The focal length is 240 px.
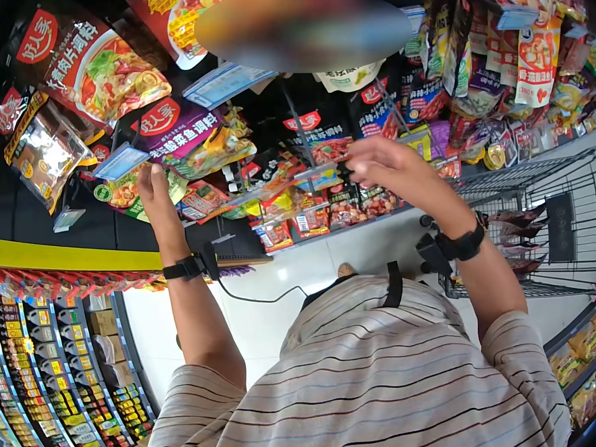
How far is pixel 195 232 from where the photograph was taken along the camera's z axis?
785 mm

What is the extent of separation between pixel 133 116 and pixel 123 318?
243.9 centimetres

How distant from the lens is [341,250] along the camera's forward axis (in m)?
1.336

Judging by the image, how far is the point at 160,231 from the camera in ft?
1.170

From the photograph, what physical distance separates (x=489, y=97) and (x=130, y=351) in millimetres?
3074

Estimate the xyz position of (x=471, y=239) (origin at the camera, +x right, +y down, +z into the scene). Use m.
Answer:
(0.223, 0.021, 0.253)

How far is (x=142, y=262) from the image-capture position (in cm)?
61.7

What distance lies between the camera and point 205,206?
69.6 centimetres

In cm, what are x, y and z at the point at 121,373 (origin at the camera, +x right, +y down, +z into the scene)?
(-163.6, 143.0, 149.9)

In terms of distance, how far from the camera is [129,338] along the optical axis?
178.8cm

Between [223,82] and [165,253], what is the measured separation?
29.1 centimetres

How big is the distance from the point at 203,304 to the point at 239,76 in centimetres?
33.4

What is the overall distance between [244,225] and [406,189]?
104.1 cm

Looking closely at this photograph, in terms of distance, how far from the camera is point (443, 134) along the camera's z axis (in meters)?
0.701

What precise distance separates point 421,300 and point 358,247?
0.941 metres

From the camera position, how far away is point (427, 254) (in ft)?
0.994

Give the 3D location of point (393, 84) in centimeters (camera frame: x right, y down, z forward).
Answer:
(24.8, -35.0, 51.0)

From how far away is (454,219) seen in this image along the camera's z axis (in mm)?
263
